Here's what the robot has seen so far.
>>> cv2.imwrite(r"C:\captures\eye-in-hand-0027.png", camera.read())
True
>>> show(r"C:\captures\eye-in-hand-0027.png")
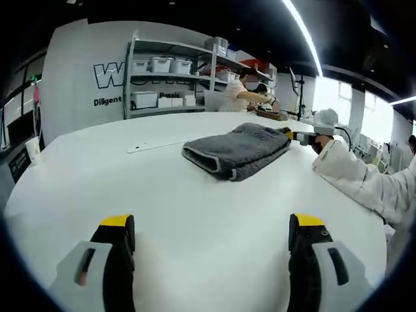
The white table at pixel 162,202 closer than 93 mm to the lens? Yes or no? No
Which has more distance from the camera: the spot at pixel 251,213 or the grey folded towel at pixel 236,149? grey folded towel at pixel 236,149
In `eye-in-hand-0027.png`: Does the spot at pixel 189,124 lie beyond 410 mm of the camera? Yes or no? Yes
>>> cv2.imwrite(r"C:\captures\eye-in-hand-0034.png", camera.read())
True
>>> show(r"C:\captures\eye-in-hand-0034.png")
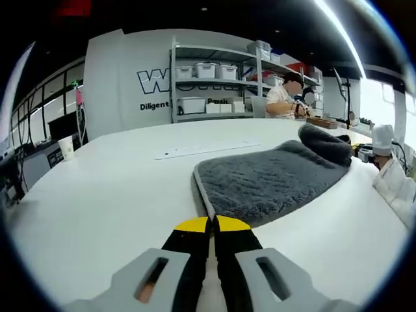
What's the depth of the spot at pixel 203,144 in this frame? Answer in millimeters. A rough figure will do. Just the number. 404
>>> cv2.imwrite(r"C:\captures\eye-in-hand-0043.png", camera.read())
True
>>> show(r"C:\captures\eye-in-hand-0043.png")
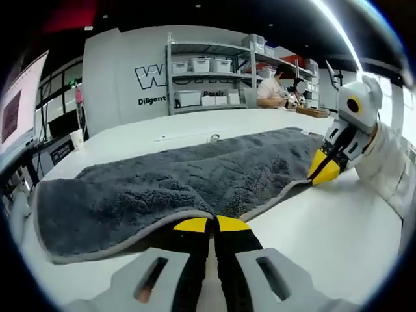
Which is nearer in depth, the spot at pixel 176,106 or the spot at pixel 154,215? spot at pixel 154,215
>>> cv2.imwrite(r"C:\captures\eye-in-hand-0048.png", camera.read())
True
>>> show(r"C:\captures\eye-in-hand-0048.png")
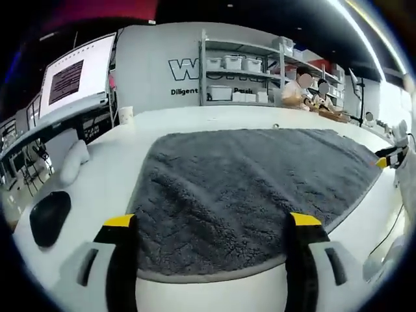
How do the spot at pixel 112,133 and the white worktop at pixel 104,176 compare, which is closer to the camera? white worktop at pixel 104,176
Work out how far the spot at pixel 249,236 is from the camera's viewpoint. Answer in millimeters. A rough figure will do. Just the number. 95
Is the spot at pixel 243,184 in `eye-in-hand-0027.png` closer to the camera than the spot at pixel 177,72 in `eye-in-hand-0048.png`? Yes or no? Yes
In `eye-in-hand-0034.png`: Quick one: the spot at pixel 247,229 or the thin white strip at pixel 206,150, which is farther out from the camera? thin white strip at pixel 206,150
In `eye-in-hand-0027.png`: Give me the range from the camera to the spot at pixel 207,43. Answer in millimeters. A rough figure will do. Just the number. 2277
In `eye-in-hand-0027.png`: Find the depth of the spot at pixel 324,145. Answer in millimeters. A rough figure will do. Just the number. 269
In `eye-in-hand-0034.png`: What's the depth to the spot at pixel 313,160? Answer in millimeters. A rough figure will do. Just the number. 220
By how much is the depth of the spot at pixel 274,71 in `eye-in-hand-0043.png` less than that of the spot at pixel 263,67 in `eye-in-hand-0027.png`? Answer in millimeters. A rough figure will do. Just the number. 1892
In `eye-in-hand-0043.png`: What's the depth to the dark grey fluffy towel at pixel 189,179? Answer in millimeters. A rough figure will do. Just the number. 171
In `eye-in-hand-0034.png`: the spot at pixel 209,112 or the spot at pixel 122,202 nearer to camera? spot at pixel 122,202
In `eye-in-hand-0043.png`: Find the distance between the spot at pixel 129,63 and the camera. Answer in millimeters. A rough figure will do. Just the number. 1821
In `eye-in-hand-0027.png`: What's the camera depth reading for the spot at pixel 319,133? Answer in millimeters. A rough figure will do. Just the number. 286
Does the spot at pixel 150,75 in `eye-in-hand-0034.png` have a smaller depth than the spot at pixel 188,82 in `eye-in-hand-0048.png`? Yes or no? Yes
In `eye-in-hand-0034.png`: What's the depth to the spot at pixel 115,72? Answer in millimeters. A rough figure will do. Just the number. 1682
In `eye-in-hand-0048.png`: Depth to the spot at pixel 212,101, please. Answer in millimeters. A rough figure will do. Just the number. 2290
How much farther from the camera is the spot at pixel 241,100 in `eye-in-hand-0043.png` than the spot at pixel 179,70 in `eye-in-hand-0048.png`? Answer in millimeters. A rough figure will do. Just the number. 473
